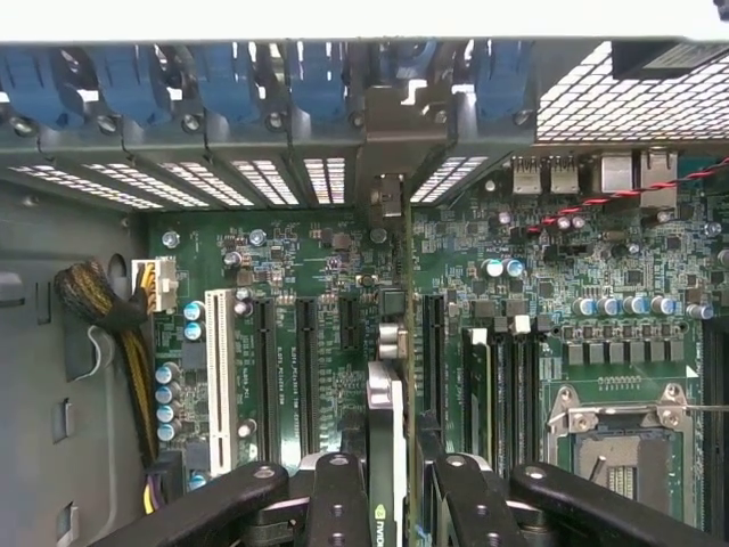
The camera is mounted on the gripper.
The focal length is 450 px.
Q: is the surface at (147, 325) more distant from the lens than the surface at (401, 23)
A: Yes
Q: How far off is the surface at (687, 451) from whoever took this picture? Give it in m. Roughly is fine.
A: About 0.23 meters
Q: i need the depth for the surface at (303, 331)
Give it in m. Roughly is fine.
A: About 0.22 meters
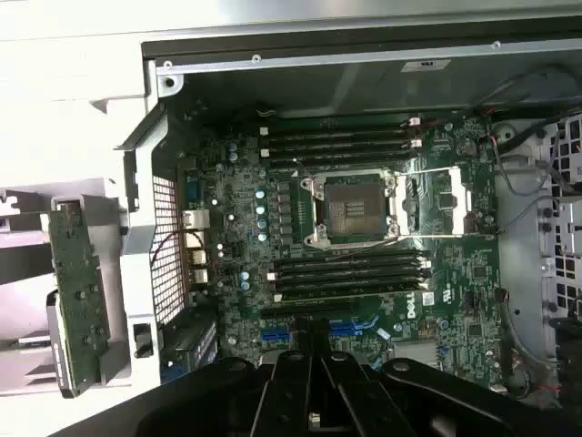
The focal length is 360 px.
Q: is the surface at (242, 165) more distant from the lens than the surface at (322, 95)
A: Yes
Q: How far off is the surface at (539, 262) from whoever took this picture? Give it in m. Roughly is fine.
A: About 0.37 meters
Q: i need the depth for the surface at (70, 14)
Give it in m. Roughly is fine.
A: About 0.19 meters
